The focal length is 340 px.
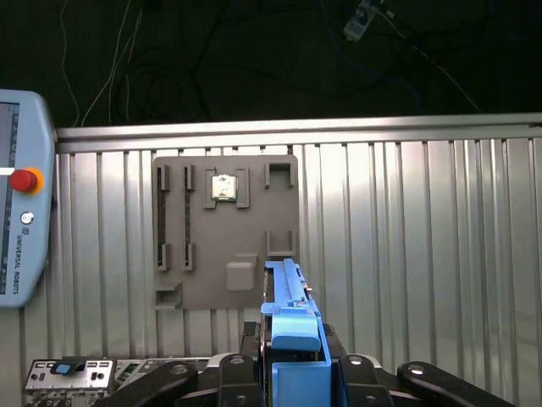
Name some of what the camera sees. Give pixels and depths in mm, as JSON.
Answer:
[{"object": "grey fixture plate", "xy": [196, 281], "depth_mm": 477}, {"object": "small square chip", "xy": [224, 187], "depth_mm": 468}, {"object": "teach pendant", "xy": [17, 213], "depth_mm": 448}]

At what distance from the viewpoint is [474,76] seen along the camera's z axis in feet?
4.443

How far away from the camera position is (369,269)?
490mm

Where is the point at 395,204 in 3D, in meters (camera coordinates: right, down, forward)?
(0.184, -0.005, 0.493)

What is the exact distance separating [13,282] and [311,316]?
489mm

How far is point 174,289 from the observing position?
0.443 meters

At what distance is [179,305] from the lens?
0.472m

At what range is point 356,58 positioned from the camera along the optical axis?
1.345m

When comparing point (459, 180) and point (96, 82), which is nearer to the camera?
point (459, 180)

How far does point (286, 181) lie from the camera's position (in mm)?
484

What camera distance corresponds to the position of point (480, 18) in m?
1.351

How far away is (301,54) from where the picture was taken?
1.340 metres

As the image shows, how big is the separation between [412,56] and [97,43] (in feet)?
4.192

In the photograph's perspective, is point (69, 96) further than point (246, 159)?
Yes

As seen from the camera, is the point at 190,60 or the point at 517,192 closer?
the point at 517,192

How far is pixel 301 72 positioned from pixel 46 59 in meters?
1.032

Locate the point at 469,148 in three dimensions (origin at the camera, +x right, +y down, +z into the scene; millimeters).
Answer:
(296, -88, 496)

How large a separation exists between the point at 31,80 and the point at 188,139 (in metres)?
1.269
